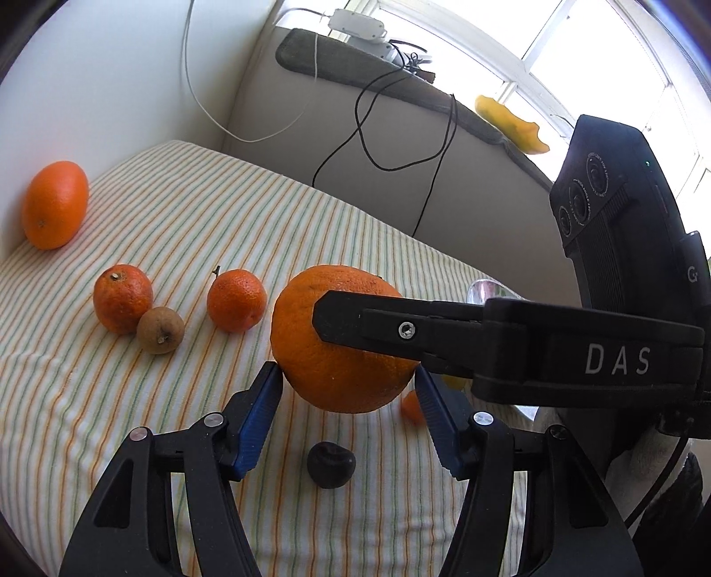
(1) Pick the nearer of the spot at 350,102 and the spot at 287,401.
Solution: The spot at 287,401
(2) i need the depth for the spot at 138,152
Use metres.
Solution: ~0.214 m
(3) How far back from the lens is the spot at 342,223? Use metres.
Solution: ~0.278 m
